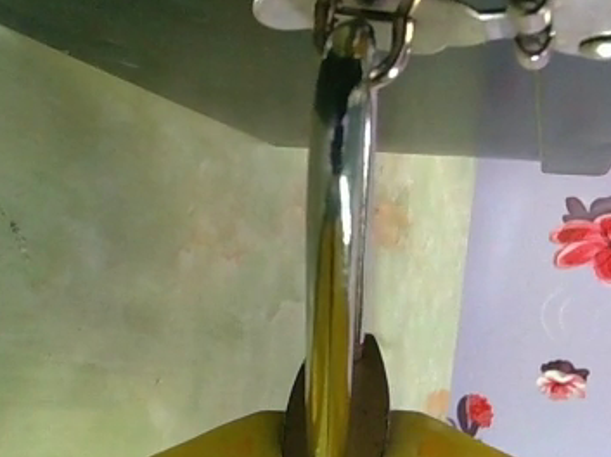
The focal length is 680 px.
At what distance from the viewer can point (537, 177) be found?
26.73 inches

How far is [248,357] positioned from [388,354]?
0.574 feet

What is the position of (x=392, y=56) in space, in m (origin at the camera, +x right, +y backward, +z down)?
(0.008, -0.063, -0.016)

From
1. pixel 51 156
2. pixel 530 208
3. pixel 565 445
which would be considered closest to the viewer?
pixel 51 156

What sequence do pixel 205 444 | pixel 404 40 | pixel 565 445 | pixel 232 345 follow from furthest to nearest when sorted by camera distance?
pixel 565 445
pixel 232 345
pixel 205 444
pixel 404 40

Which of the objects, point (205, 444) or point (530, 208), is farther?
point (530, 208)

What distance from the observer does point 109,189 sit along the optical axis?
4.75 inches

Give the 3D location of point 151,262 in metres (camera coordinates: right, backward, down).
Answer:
(-0.030, -0.136, 0.007)

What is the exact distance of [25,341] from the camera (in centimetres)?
10.5

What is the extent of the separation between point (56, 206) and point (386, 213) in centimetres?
22.2

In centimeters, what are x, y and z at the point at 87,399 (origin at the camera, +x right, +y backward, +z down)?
(-3.8, -12.1, 3.0)

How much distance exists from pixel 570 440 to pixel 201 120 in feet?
1.911

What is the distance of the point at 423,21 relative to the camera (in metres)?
0.064

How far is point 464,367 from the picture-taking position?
2.164 ft

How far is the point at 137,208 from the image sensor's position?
0.129 metres

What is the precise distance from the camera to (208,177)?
0.505 ft

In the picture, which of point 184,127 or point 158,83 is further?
point 184,127

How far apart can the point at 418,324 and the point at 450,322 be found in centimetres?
14.7

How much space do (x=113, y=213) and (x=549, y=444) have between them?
23.56 inches

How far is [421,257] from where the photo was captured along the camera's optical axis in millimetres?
408

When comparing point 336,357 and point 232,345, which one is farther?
point 232,345

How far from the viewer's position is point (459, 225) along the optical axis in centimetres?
55.2

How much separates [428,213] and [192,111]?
294 mm
